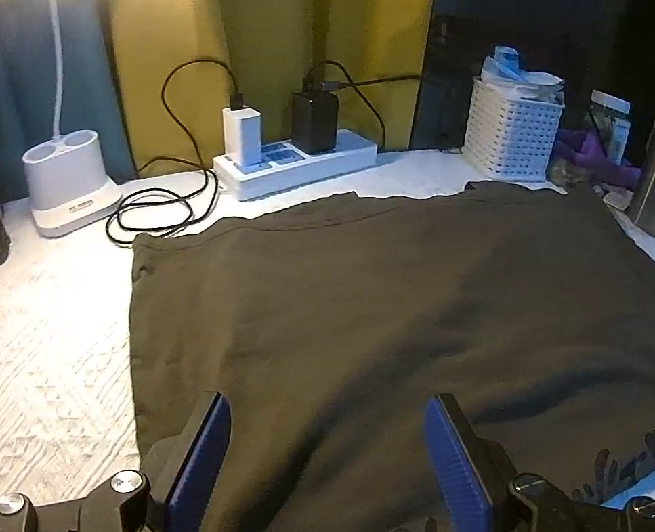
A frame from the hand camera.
Q1. camera to the spot at pixel (132, 264) distance pls
[cm] Use a full sentence.
A1. The distance between the lens and the spot at pixel (132, 264) is 31.8 centimetres.

Q2. In terms of distance from the camera, by what margin does the spot at pixel (557, 363) exceed the spot at pixel (616, 472) (cm)? Use a full sentence.
A2. In this image, the spot at pixel (557, 363) is behind the spot at pixel (616, 472) by roughly 6.8 centimetres.

Q3. Estimate how far from the lens the spot at pixel (92, 143) is. [cm] Use a full sentence.
A3. Measured from the camera, the spot at pixel (92, 143) is 38.0 centimetres away.

Q4. The spot at pixel (384, 118) or the spot at pixel (1, 314), which one's closer? Use a full sentence.
A4. In this photo, of the spot at pixel (1, 314) and the spot at pixel (384, 118), the one closer to the camera is the spot at pixel (1, 314).

Q5. distance the spot at pixel (1, 314) and the spot at pixel (229, 390)
[cm] Use a full sentence.
A5. The spot at pixel (229, 390) lies at a distance from the spot at pixel (1, 314) of about 22.3 centimetres.

Q6. I'm checking: the spot at pixel (229, 390) further than 16 centimetres from the camera? Write 1 for yes and 0 for no.
A6. 1

Q7. Measure the spot at pixel (616, 472) to the spot at pixel (384, 118), straight line. [cm] Use a full sentence.
A7. The distance from the spot at pixel (616, 472) to the spot at pixel (384, 118) is 45.3 centimetres.

